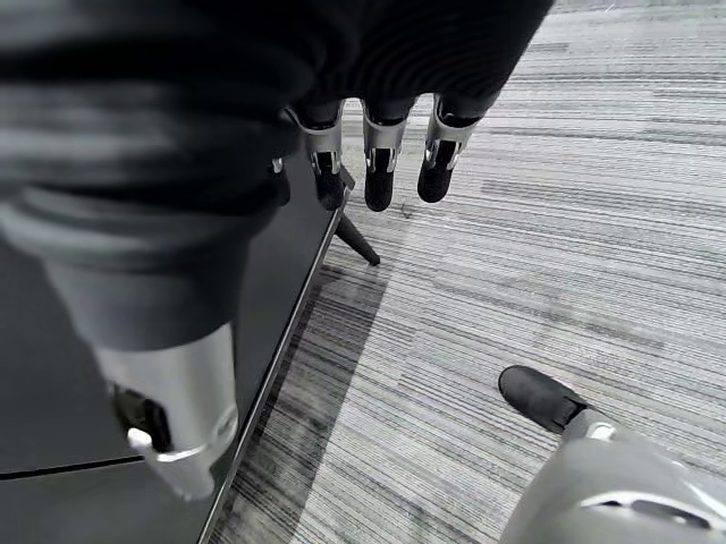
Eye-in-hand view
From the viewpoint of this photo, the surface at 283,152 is 7.4cm away.
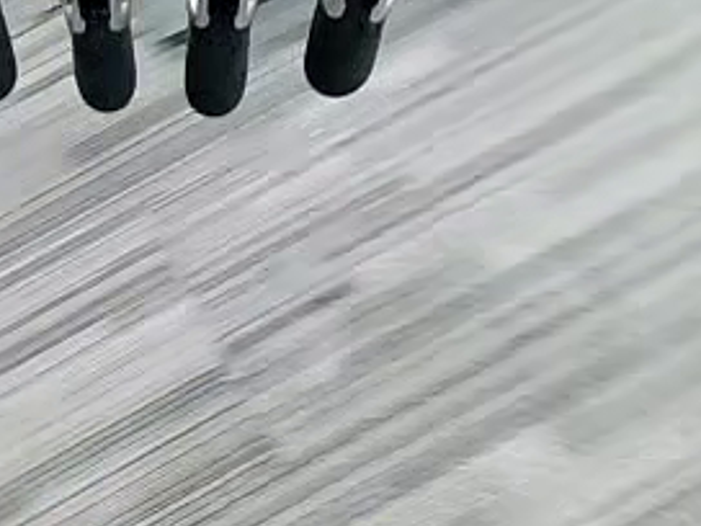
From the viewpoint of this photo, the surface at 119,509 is 63.3cm away.
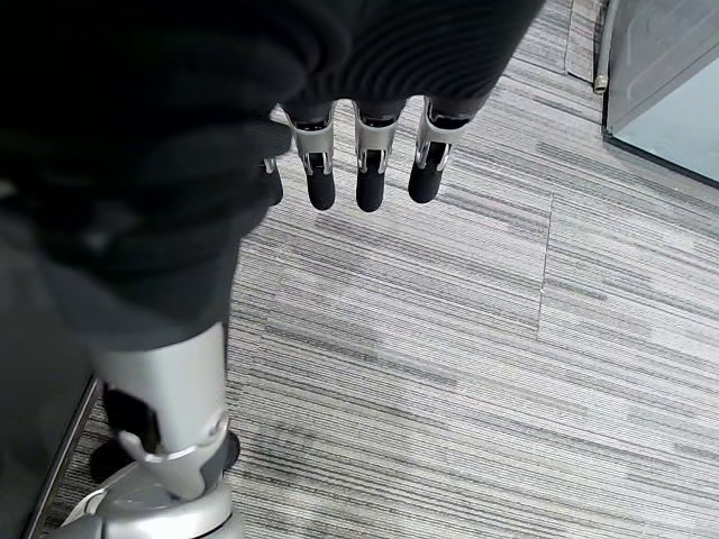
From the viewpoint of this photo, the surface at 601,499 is 56.3cm away.
